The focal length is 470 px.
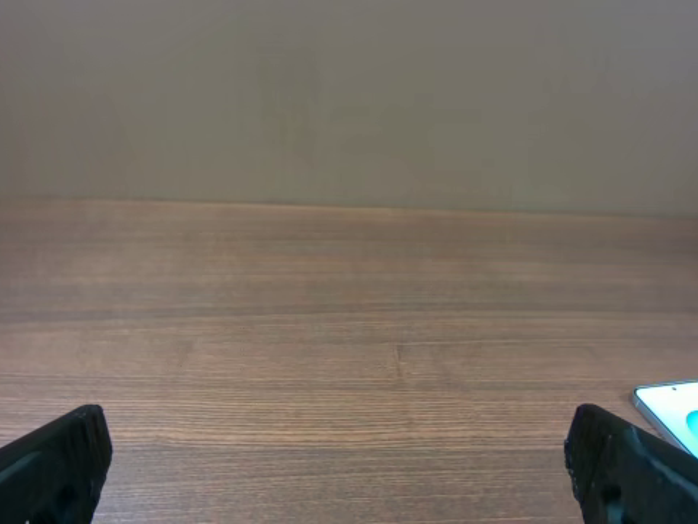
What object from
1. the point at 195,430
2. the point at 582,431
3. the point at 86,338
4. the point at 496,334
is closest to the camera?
the point at 582,431

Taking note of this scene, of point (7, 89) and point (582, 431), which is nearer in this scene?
point (582, 431)

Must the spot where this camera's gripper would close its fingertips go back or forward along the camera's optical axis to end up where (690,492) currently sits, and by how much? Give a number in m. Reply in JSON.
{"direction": "back", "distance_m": 0.031}

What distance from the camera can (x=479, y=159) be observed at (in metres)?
0.612

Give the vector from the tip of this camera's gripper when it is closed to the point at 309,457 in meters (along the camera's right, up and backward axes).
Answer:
(-0.023, -0.087, -0.194)

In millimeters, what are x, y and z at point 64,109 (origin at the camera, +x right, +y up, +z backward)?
(-335, 179, -548)

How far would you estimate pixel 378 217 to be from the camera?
1.968 ft

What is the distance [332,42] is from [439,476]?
0.455 meters

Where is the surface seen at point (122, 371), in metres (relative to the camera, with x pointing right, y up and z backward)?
(-0.166, -0.080, -0.342)

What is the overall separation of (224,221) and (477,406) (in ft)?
1.190

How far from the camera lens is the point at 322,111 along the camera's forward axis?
568mm

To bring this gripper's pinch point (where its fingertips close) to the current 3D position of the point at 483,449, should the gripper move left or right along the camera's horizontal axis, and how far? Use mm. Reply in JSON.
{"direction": "right", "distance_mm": 89}

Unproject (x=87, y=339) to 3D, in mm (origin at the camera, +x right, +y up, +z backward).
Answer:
(-207, -62, -369)

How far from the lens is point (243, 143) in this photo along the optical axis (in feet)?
1.908

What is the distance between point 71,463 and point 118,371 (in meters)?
0.291

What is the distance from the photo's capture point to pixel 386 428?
31.2 cm

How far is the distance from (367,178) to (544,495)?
429 mm

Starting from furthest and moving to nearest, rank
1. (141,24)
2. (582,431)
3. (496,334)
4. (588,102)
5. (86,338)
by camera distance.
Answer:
(588,102) > (141,24) > (496,334) > (86,338) > (582,431)

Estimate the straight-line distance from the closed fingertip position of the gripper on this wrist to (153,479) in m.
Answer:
0.226

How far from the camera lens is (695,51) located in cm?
55.7

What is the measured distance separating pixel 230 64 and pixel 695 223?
64.1cm

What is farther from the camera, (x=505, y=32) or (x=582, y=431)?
(x=505, y=32)

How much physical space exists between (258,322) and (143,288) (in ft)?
0.392

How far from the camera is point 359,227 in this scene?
1.875 feet

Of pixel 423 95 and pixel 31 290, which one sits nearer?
pixel 31 290

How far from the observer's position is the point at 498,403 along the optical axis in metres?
0.338

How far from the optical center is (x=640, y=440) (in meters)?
0.076
